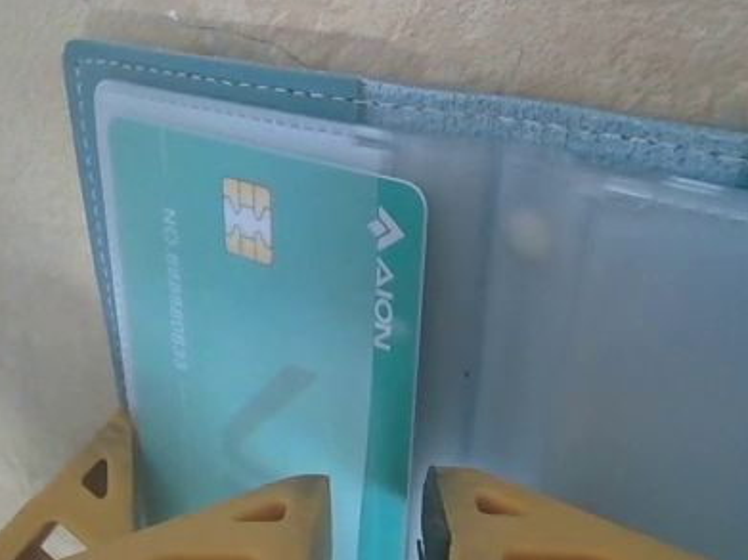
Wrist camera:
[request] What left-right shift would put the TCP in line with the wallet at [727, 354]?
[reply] right: 1.4 inches
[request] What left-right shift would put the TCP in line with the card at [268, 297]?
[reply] left: 0.6 inches
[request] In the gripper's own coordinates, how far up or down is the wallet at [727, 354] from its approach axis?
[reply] up: 1.1 inches
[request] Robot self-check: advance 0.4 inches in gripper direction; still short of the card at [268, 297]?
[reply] yes
